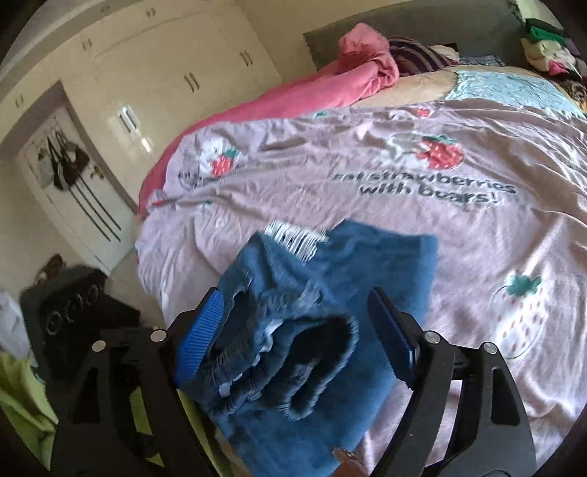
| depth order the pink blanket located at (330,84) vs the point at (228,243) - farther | pink blanket located at (330,84) |
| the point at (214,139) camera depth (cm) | 65.1 |
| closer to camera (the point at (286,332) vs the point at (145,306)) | point at (286,332) |
